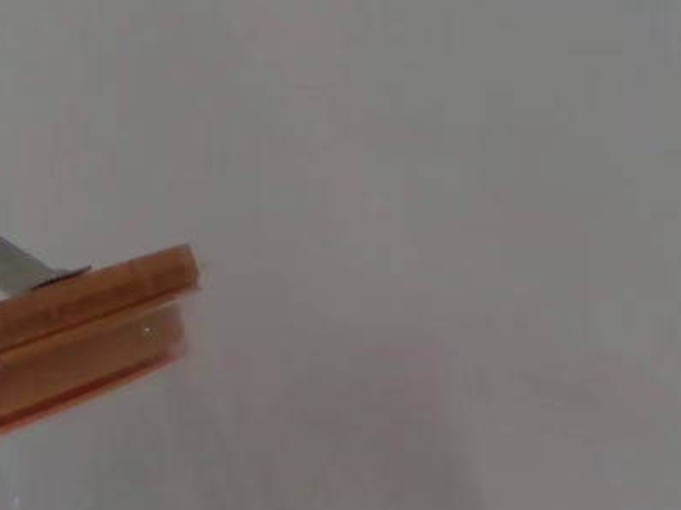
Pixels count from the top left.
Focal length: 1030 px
Question: How long would a straight line from the point at (x=514, y=137) to the point at (x=202, y=377) be?
(A) 8.8cm (B) 2.2cm (C) 4.4cm (D) 17.5cm
Answer: D

Question: Tell me the distance from the camera to the point at (x=231, y=57).
(A) 9.7cm (B) 95.9cm (C) 20.8cm (D) 44.7cm
Answer: D

Question: If I'm looking through this camera, how far away is the point at (x=26, y=245)?
(A) 49.3cm (B) 22.4cm
Answer: A

Question: nearer the camera? the point at (x=447, y=112) or the point at (x=5, y=231)
(A) the point at (x=5, y=231) (B) the point at (x=447, y=112)
Answer: B

Question: What's the camera depth reading for the point at (x=514, y=137)?
(A) 19.8cm (B) 41.1cm (C) 85.4cm (D) 9.5cm
Answer: B

Question: Tell me how far into the scene the point at (x=365, y=361) sits, measured from the camera.
(A) 7.0cm (B) 24.0cm (C) 44.4cm (D) 13.0cm
Answer: C

Question: Are the camera and the point at (x=202, y=377) separated by more than 63cm?
(A) Yes (B) No
Answer: B

